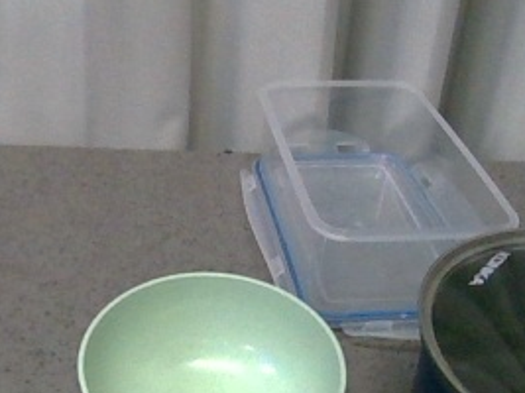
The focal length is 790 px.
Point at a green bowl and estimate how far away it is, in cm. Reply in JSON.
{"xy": [213, 374], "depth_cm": 45.2}
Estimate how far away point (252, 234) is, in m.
0.59
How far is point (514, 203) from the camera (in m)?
0.65
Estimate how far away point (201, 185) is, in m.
0.65
